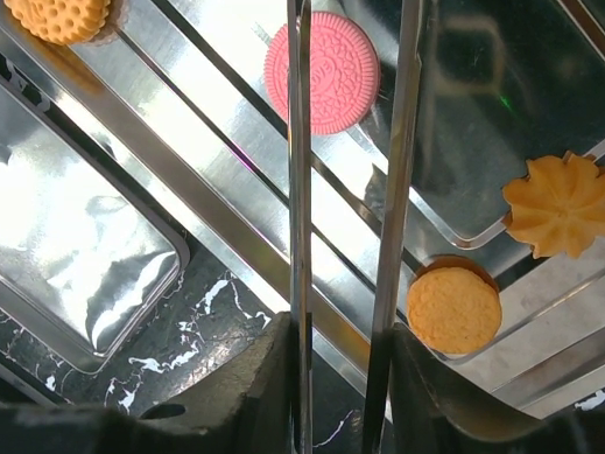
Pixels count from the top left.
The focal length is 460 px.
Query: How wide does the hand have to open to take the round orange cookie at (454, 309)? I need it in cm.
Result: 4.1 centimeters.
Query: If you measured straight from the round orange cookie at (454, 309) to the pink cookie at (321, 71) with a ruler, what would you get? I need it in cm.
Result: 11.4 centimeters.
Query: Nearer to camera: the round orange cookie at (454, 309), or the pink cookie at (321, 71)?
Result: The pink cookie.
